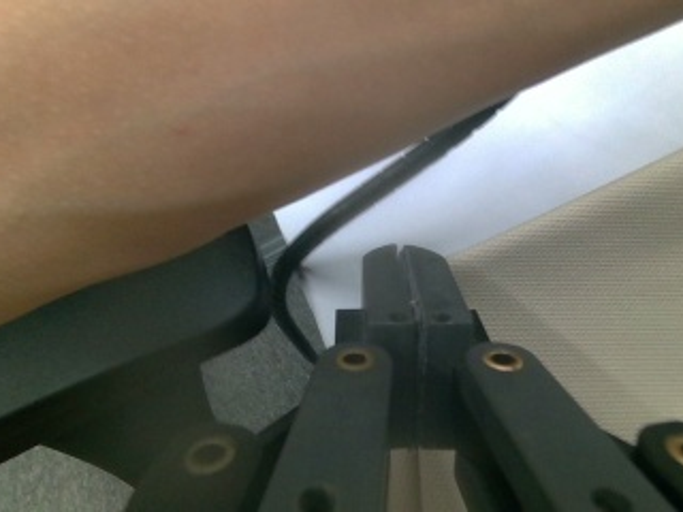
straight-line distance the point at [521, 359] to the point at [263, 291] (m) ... 0.157
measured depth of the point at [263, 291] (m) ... 0.213
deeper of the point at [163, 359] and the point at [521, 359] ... point at [163, 359]
